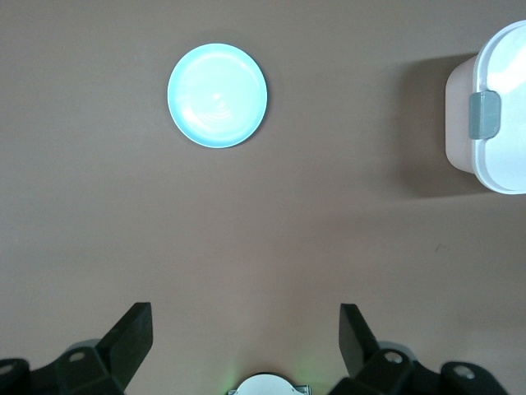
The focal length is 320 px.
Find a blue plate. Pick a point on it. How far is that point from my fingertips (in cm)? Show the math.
Where the fingertips would meet: at (245, 321), depth ≈ 16.4 cm
Blue plate: at (217, 95), depth ≈ 59.6 cm
Forward = object depth − fingertip depth = 59.6 − 16.4 = 43.2 cm
Right of the fingertips ≈ -8.0 cm
Down from the fingertips ≈ -25.9 cm
Total distance = √(forward² + right² + down²) = √(43.2² + (-8.0)² + (-25.9)²) = 51.0 cm
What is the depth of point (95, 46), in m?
0.59
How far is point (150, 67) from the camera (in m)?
0.60
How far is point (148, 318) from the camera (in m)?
0.15
